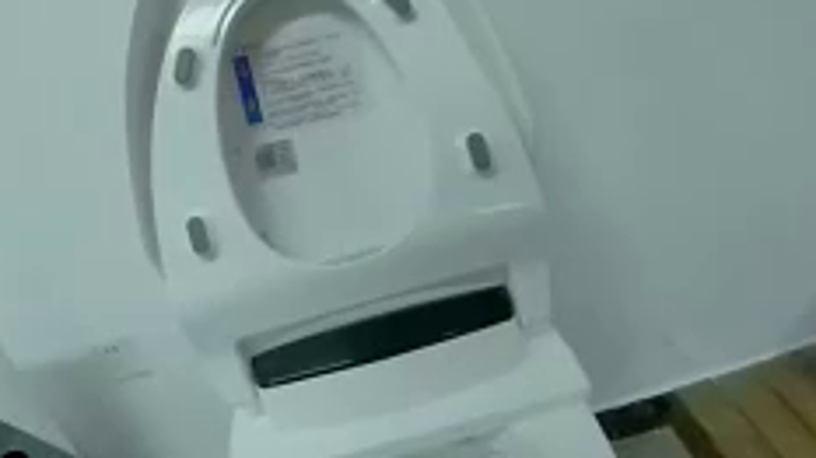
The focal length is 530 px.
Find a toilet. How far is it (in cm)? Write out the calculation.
Position in the image: (341, 211)
Edges: (179, 318), (543, 216)
Apparent size = √((543 - 179)² + (318 - 216)²) = 378 px
Real size ≈ 39.0 cm
Depth = focal length × real size / apparent size = 530 × 39.0 / 378 = 54.7 cm
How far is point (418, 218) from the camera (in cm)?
52.3
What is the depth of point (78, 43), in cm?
62.9
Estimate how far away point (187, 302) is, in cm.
53.3
